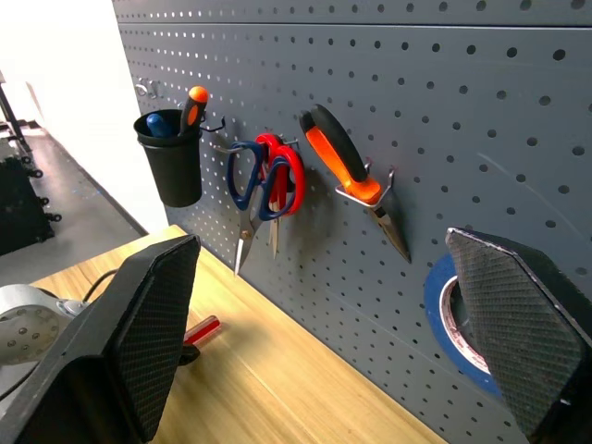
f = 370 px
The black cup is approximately 67 millimeters in width.
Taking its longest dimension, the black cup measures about 131 millimeters.
